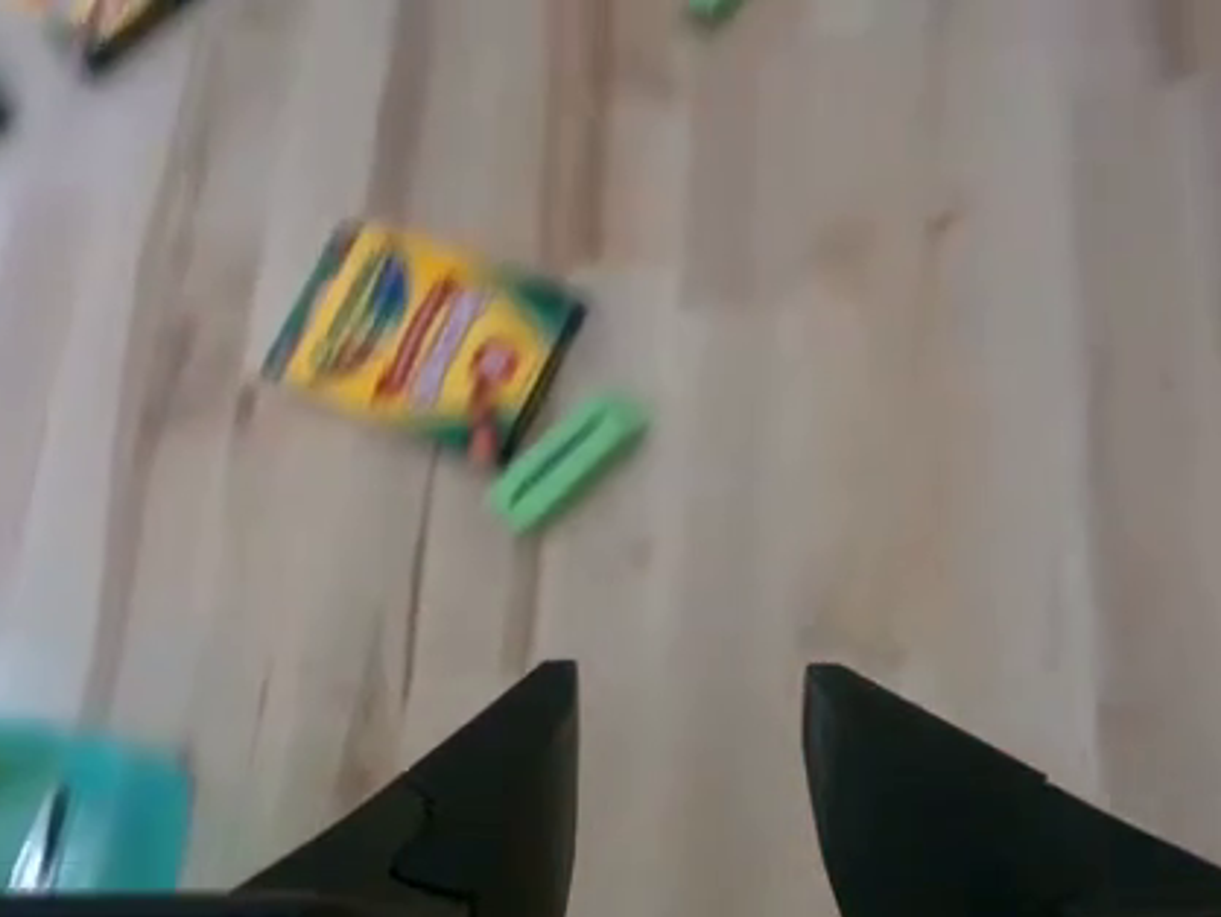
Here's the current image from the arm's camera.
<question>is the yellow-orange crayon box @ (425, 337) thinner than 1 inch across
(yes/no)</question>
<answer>no</answer>
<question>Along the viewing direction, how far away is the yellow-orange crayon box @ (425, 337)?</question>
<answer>It's about 0.351 meters away.</answer>
